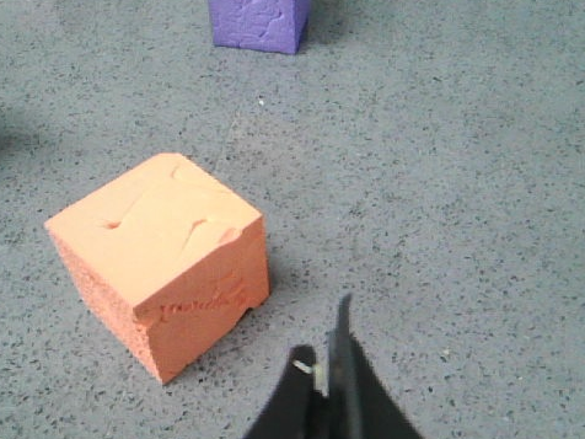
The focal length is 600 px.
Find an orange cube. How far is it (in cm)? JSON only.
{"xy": [162, 247], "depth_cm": 23.3}
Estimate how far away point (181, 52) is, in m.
0.425
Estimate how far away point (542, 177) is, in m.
0.346
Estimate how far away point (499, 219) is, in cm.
32.4
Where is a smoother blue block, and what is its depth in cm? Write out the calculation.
Location: (258, 5)
Opposite edges: (209, 5), (307, 9)
Size in the image = √((307 − 209)² + (9 − 5)²) = 98 px
Actual size ≈ 6.8 cm
Depth = focal length × actual size ÷ size in the image = 600 × 6.8 ÷ 98 = 41.6 cm
